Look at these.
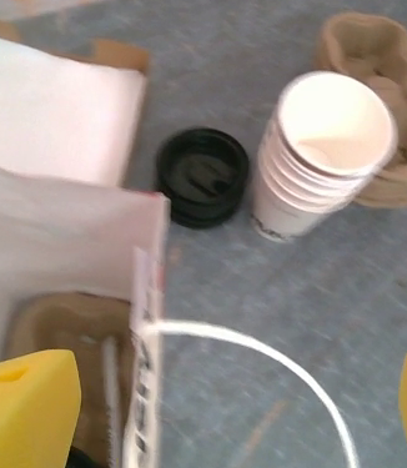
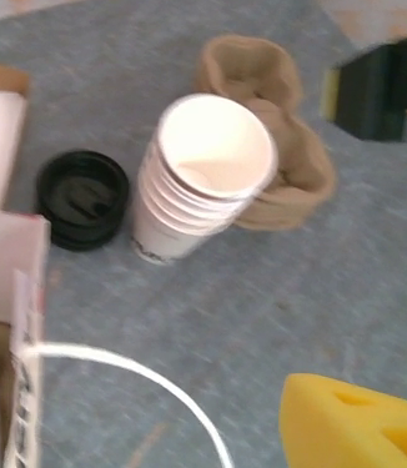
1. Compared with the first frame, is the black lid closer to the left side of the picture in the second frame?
Yes
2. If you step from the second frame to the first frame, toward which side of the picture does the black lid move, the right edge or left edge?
Right edge
